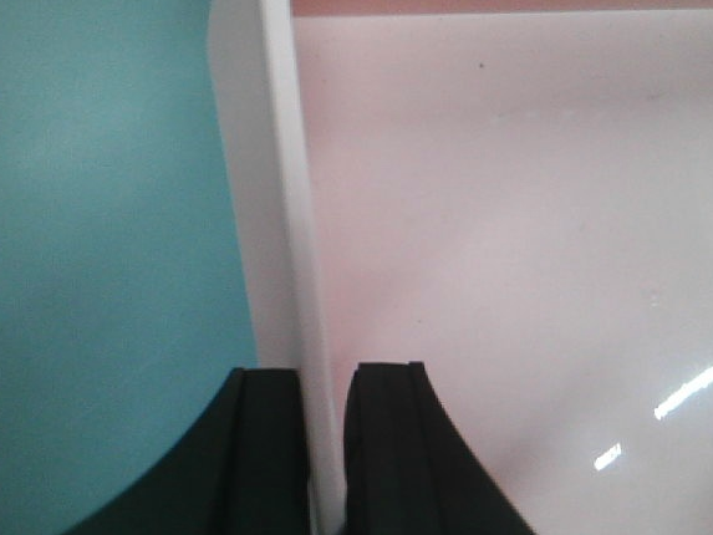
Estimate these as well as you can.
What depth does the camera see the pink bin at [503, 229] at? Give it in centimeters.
22.2
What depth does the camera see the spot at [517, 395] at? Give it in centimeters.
22.2
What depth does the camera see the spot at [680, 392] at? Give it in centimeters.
23.9
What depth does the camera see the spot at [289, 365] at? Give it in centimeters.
12.3
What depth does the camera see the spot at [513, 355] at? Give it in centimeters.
22.2
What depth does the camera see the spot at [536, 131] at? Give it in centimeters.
22.5
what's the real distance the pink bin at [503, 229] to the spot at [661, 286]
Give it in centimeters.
6.7
